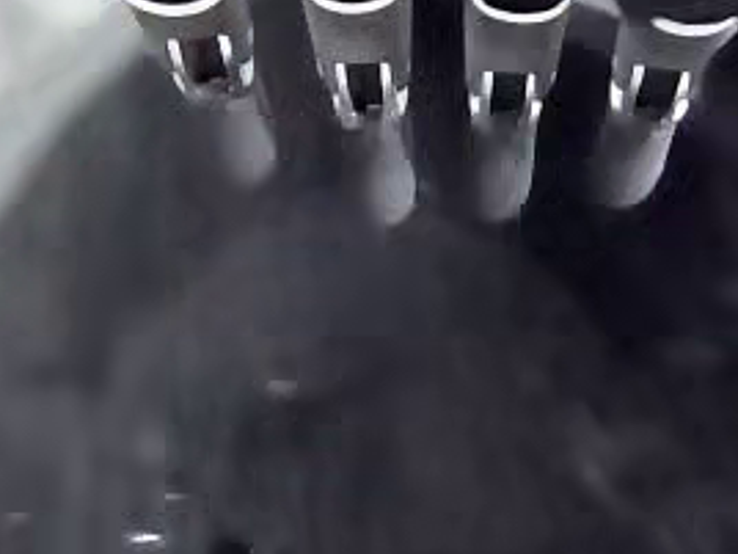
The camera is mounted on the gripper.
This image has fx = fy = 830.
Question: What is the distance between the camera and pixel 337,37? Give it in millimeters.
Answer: 139 mm from the camera.

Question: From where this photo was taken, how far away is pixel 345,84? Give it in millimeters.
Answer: The depth is 155 mm.

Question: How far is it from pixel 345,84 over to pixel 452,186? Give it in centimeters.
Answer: About 2.7 cm.

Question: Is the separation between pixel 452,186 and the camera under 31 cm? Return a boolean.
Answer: true

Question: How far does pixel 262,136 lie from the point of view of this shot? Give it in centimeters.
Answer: Looks like 17.5 cm.

